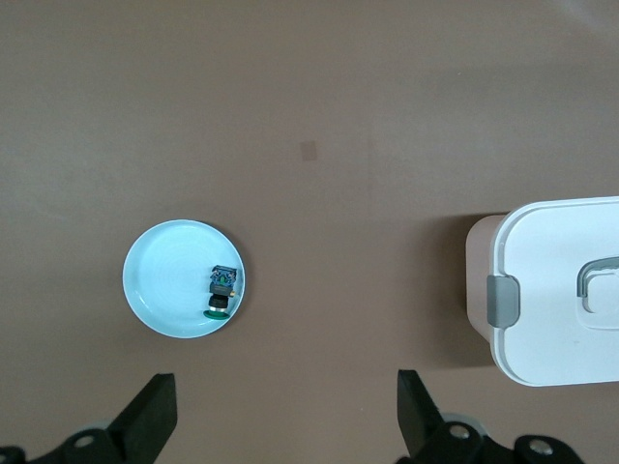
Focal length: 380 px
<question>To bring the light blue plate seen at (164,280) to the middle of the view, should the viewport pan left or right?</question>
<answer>Left</answer>
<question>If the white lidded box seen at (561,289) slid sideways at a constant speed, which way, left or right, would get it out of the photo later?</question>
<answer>Left</answer>
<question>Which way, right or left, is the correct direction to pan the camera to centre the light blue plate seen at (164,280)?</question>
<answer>Left</answer>
